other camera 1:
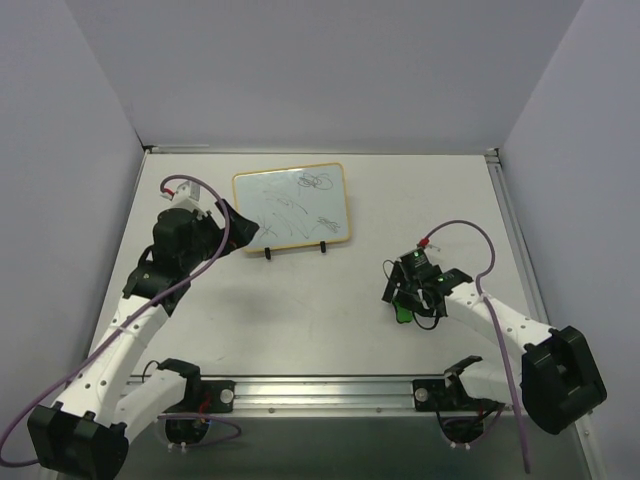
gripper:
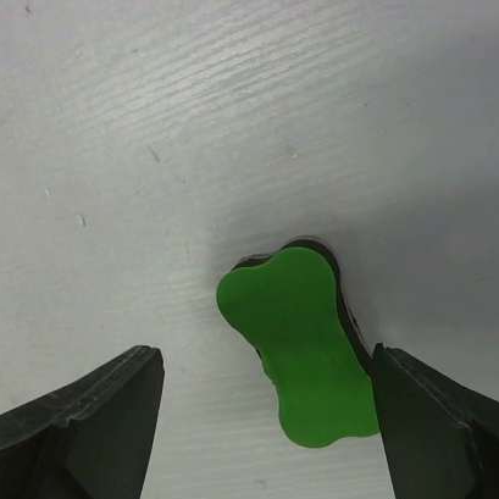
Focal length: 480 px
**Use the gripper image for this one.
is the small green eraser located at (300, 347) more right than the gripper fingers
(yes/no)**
yes

